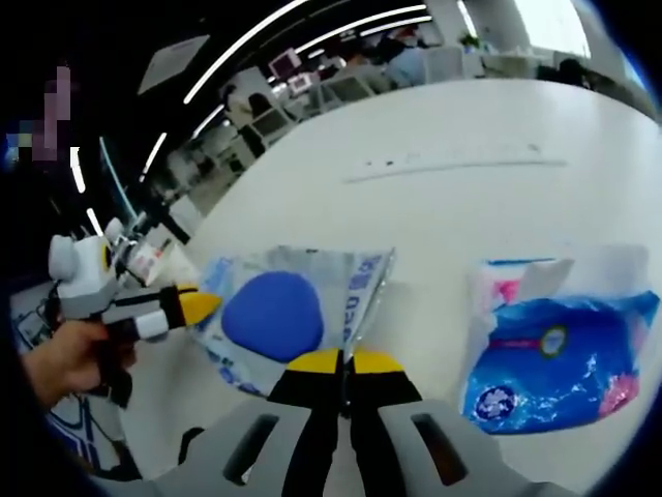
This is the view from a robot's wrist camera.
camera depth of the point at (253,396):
5.3 inches.
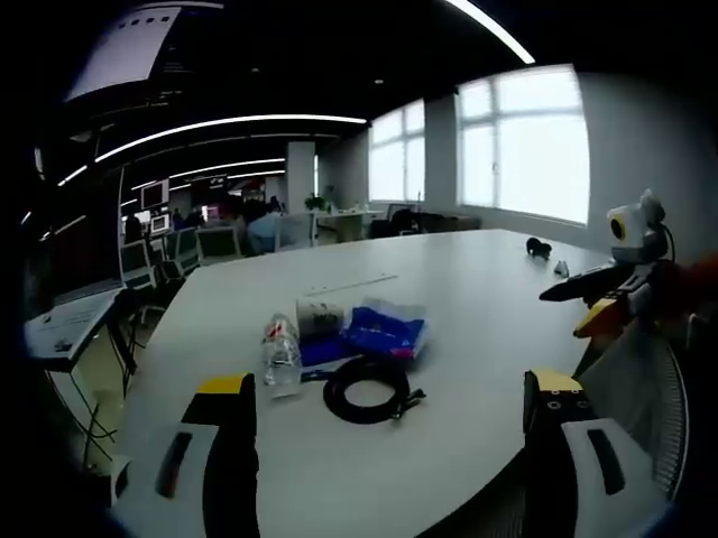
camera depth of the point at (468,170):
108.5 inches.
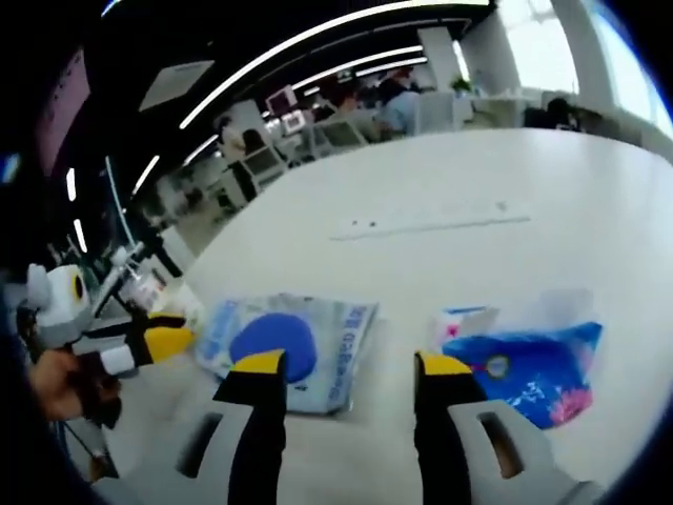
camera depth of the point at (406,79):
154.3 inches.
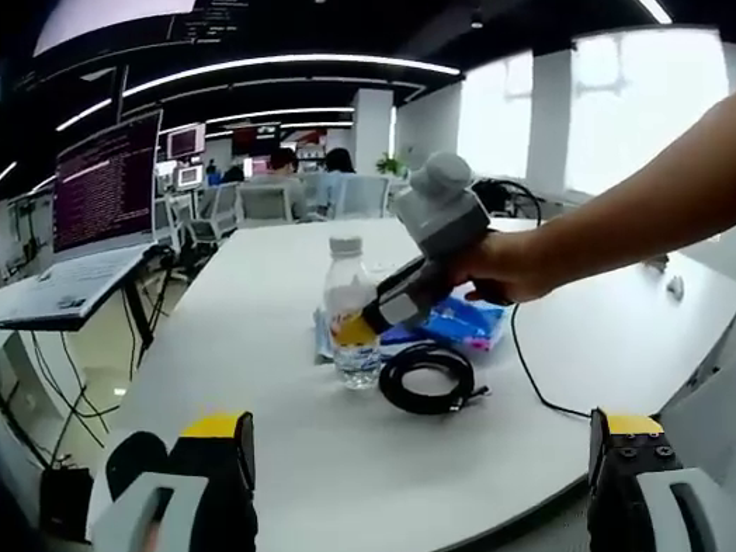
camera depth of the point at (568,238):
7.1 inches.
